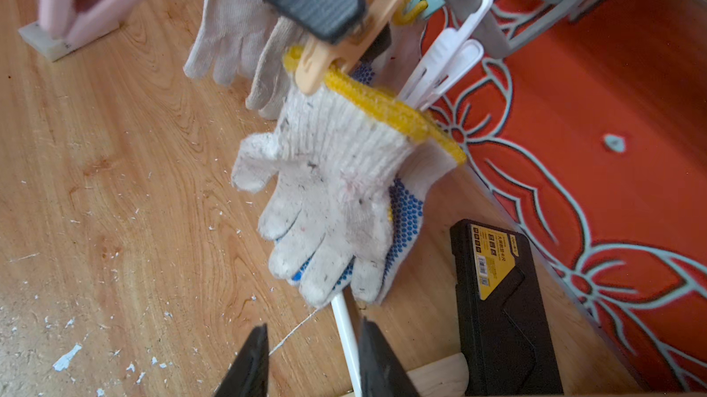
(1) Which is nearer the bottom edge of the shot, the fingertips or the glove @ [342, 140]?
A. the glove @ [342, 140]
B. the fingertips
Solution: B
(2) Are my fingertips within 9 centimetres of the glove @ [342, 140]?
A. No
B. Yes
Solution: B
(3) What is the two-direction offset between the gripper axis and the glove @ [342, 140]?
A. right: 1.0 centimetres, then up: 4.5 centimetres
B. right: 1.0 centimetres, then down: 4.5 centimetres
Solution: A
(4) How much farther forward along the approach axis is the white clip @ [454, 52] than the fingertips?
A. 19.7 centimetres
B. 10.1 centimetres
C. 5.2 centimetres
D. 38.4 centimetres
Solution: B
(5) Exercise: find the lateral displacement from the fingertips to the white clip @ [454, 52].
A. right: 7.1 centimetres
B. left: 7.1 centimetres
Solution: A
